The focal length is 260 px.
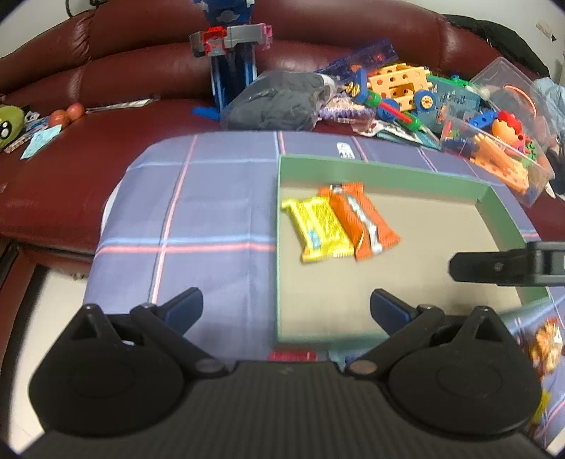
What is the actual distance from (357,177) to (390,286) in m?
0.16

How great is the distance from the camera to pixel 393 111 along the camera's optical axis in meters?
0.59

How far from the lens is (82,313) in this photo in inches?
2.79

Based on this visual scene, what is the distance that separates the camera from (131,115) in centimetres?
66.0

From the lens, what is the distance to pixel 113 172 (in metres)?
0.48

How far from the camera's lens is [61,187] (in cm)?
45.2

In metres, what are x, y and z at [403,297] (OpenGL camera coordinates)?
(0.136, -0.080, -0.271)

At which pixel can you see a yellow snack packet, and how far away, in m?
[323,230], 0.300 m

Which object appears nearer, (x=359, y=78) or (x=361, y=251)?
(x=361, y=251)

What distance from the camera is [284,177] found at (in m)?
0.36

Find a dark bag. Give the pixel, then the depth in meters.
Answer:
(279,101), 0.485 meters

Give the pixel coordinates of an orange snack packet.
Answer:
[360, 221]

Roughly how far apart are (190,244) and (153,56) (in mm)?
835

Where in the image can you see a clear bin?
[500,145]

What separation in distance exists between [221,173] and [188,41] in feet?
2.31

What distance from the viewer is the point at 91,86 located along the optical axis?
730mm

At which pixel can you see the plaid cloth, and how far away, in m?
(212, 212), 0.334 m

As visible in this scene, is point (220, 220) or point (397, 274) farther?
point (220, 220)

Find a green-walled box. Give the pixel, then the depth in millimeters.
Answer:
(388, 168), 348 millimeters

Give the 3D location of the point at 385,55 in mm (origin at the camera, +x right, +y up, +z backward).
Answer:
(318, 545, -660)

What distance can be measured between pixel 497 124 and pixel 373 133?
15.97 inches

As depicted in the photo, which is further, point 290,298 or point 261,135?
point 261,135

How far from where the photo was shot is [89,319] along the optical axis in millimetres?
71
